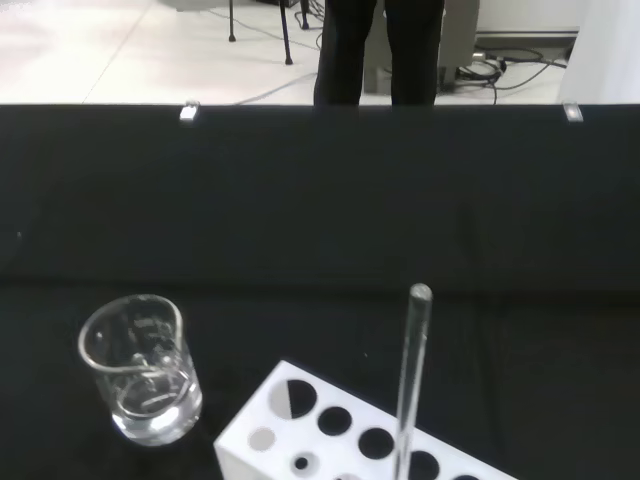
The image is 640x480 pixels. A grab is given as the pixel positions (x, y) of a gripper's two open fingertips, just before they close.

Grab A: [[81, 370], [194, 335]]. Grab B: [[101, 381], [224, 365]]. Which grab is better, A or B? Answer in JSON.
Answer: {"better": "A", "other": "finger_hits_object"}

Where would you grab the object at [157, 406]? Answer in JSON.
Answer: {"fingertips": [[73, 380], [199, 330]]}

